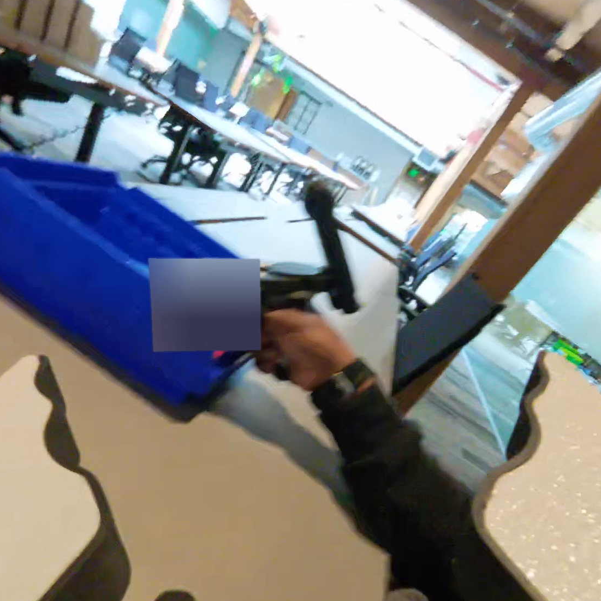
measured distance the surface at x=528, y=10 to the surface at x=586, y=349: 406 centimetres
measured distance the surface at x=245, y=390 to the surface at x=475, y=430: 336 centimetres
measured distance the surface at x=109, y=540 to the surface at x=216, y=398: 41 centimetres
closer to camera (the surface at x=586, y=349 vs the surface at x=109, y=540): The surface at x=109, y=540
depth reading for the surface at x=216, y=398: 47 centimetres
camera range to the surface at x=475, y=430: 339 centimetres
